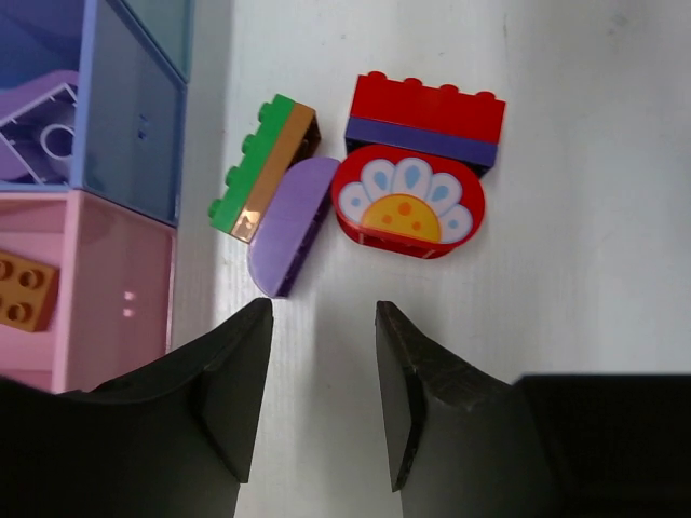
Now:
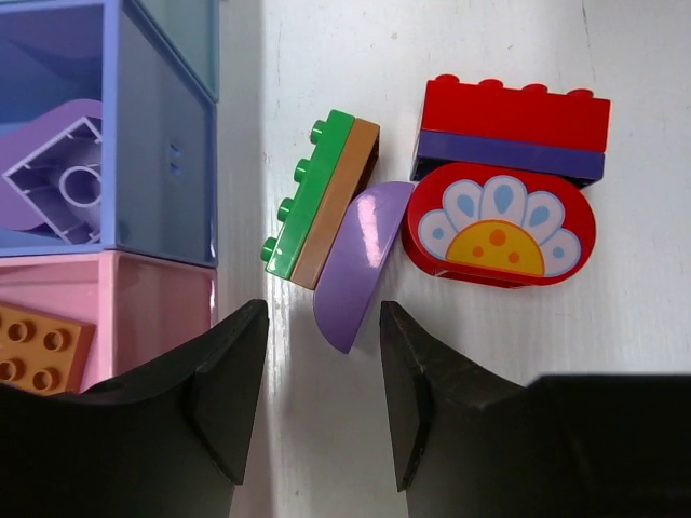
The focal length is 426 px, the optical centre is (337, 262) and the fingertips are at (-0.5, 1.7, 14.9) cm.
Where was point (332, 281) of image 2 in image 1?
[266, 237]
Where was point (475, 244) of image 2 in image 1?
[385, 213]
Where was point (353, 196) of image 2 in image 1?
[288, 168]
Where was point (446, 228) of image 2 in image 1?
[362, 198]
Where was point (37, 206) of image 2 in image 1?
[21, 156]
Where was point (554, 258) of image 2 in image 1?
[449, 228]
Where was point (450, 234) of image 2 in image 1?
[366, 203]
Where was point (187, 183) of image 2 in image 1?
[153, 150]
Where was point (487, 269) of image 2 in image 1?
[394, 234]
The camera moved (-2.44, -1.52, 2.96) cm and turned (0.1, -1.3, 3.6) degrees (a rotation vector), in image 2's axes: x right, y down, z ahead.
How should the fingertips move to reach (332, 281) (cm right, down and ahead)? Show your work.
Match in image 1: (266, 237)
Lens distortion: small
Without the rotation = (266, 237) rotated by (-0.1, 1.3, -3.6) degrees = (274, 242)
Shift in x = 274 - 332 = -58 px
Pixels from centre = 274 - 337 = -63 px
Depth = (focal length * move right - pixels from centre * move ahead) / shift = (426 * (-2.44) - (-63) * 2.96) / (-58) = (-1039.44 - (-186.48)) / (-58) = -852.96 / (-58) = 14.7 cm
Right of the camera = (x - centre x) * depth / focal length = (332 - 337) * 14.7 / 426 = -0.2 cm
Down from the camera = (y - centre y) * depth / focal length = (281 - 262) * 14.7 / 426 = 0.7 cm
From the fingertips = (right, down, depth) - fingertips = (-0.2, 0.7, 14.7) - (-0.5, 1.7, 14.9) = (0.3, -1.0, -0.2) cm
Is that point where the fingertips would close? maybe
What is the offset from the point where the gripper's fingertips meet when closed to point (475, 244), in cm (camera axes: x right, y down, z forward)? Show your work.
Match in image 1: (385, 213)
Lens distortion: small
Without the rotation = (385, 213) rotated by (-0.1, 1.3, -3.6) degrees = (392, 210)
Shift in x = 392 - 475 = -83 px
Pixels from centre = 392 - 337 = 55 px
Depth = (focal length * move right - pixels from centre * move ahead) / shift = (426 * (-2.44) - 55 * 2.96) / (-83) = (-1039.44 - 162.8) / (-83) = -1202.24 / (-83) = 14.5 cm
Right of the camera = (x - centre x) * depth / focal length = (475 - 337) * 14.5 / 426 = 4.7 cm
Down from the camera = (y - centre y) * depth / focal length = (244 - 262) * 14.5 / 426 = -0.6 cm
From the fingertips = (right, down, depth) - fingertips = (4.7, -0.6, 14.5) - (-0.5, 1.7, 14.9) = (5.2, -2.3, -0.4) cm
Is that point where the fingertips would close? no
